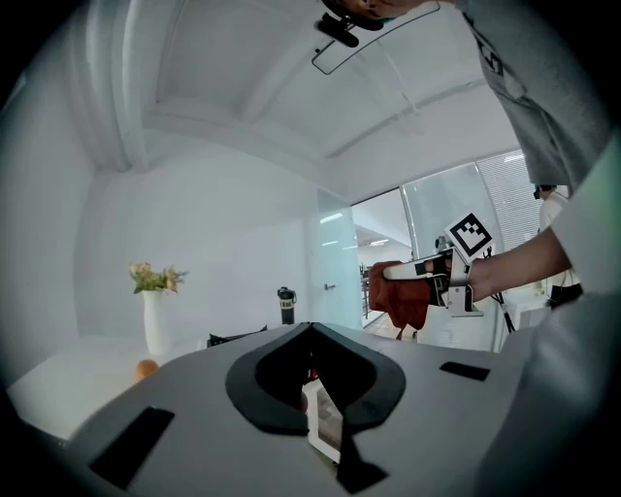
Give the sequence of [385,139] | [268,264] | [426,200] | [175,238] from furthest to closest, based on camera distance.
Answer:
[385,139] → [426,200] → [268,264] → [175,238]

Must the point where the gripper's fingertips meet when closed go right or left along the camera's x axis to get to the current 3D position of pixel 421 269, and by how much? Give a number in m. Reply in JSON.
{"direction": "right", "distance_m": 0.174}

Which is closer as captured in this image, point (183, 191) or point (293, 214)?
point (183, 191)

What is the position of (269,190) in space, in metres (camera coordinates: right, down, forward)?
(-0.447, -0.653, 1.512)

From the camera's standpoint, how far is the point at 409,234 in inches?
68.17

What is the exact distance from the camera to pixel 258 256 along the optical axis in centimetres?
133.8

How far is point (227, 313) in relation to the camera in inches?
42.42

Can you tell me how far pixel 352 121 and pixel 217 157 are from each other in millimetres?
2003

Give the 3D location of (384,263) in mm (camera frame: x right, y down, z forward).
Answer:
(148, 27, 271)

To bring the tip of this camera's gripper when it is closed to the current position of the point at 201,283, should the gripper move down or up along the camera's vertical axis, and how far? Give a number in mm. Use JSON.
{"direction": "down", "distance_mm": 214}

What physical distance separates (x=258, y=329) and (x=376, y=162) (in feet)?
8.927

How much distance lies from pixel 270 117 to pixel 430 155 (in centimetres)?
233.7

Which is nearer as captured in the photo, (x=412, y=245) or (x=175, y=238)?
(x=175, y=238)

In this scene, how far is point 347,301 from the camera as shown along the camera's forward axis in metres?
2.033

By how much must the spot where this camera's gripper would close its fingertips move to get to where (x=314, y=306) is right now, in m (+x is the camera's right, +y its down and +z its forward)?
(0.049, 0.606, 1.546)

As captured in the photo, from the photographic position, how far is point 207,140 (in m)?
1.132

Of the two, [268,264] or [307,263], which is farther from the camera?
[307,263]

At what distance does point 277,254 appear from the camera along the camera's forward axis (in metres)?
1.470

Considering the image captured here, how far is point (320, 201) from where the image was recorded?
199.7 cm

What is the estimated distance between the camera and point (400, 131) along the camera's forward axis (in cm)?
164.8

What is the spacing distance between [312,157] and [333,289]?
6.873 feet

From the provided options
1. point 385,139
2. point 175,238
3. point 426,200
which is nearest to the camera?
point 175,238

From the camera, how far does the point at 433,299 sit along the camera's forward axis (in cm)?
20.1

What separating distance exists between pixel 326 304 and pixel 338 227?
110.0 cm

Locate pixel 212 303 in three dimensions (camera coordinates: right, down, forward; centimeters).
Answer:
(-78.2, 43.0, 102.1)

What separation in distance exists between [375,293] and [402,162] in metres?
2.326

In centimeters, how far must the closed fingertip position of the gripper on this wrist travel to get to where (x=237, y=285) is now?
126.6
